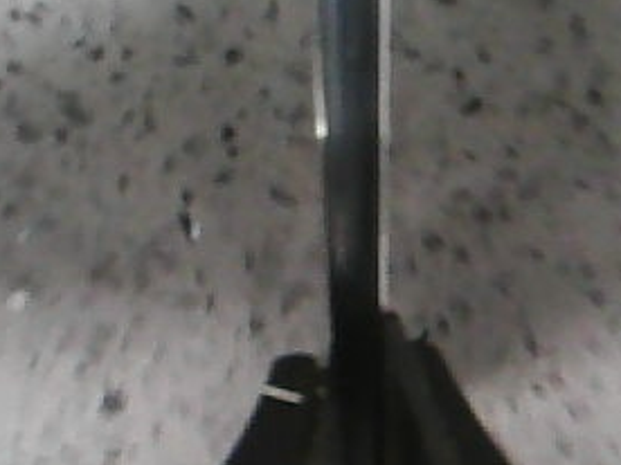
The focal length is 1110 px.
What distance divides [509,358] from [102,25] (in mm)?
67

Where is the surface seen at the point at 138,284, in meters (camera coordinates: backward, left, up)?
(-0.131, 0.020, -0.006)

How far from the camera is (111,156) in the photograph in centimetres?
12.4

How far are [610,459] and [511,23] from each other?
63 millimetres

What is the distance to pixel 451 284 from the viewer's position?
138mm

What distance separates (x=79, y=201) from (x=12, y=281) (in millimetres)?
12

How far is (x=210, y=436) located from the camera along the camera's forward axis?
0.140 m

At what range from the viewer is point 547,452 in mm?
151

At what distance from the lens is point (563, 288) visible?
14.1cm

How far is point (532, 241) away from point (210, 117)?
0.143ft

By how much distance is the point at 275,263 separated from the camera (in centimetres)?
13.3

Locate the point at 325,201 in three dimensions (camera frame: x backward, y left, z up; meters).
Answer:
(-0.130, -0.002, 0.004)

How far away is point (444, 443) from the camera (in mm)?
94

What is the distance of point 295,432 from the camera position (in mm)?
97

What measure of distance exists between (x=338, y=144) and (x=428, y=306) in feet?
0.084

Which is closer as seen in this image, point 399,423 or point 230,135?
point 399,423

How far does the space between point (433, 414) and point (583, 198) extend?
0.049m

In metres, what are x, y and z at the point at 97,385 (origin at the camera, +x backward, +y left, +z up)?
(-0.135, 0.025, -0.018)

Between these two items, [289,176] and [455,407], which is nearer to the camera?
[455,407]

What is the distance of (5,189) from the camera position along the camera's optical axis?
0.124m
